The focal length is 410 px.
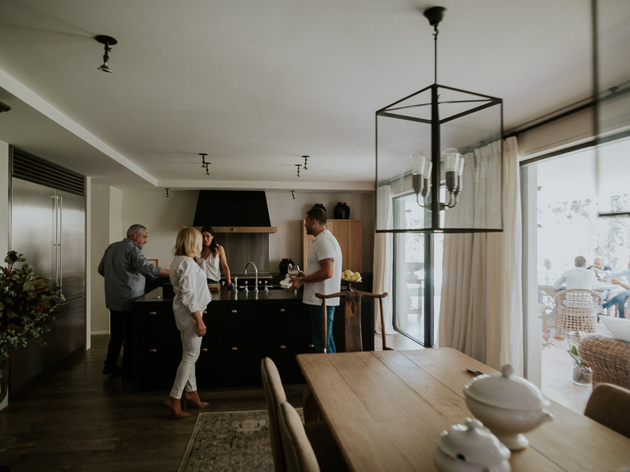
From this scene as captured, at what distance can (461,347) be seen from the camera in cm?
408

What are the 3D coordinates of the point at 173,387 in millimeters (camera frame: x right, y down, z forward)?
(-1172, 1248, 3355)

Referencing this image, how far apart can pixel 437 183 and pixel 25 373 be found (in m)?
4.10

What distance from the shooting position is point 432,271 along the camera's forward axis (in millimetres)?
5609

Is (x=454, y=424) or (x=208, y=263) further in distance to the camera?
(x=208, y=263)

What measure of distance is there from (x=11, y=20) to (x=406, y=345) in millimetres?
5464

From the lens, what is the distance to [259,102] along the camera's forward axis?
2.97m

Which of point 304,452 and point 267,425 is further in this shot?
point 267,425

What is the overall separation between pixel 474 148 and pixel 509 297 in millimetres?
2388

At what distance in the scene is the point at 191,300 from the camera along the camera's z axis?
3.00 metres

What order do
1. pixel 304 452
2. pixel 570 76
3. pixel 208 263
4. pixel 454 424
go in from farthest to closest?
1. pixel 208 263
2. pixel 570 76
3. pixel 454 424
4. pixel 304 452

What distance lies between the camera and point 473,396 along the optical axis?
4.43 ft

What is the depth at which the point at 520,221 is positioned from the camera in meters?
3.54

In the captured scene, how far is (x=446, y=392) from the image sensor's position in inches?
72.2

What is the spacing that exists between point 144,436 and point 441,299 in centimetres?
312

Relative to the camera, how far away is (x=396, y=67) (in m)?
2.40

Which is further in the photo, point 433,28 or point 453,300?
point 453,300

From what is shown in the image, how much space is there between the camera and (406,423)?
1526 millimetres

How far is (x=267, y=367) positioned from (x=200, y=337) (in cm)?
174

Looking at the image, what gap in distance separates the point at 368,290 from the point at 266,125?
4.24 metres

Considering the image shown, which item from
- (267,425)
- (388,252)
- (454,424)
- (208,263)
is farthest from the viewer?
(388,252)

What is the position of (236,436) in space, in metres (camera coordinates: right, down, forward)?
(-0.56, 1.42, 2.90)

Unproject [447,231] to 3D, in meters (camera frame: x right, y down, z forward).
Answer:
(0.47, -0.02, 1.47)
